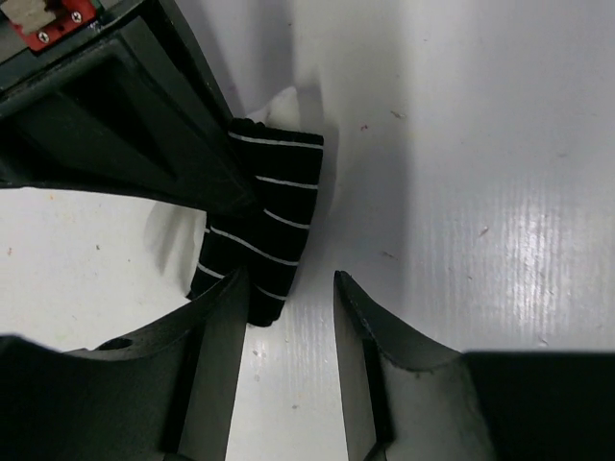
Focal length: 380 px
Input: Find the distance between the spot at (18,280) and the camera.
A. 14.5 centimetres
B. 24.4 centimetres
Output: B. 24.4 centimetres
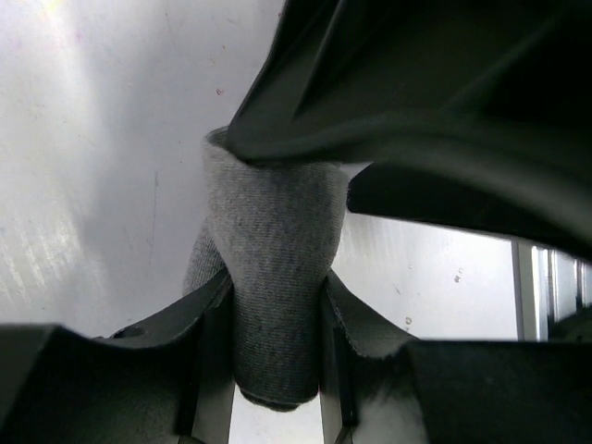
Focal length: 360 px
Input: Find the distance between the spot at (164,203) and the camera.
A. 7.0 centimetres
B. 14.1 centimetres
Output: B. 14.1 centimetres
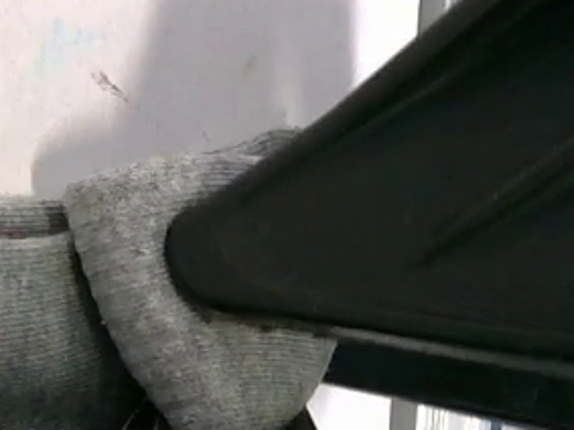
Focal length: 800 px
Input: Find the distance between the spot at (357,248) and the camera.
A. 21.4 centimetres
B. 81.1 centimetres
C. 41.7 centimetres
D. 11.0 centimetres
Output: D. 11.0 centimetres
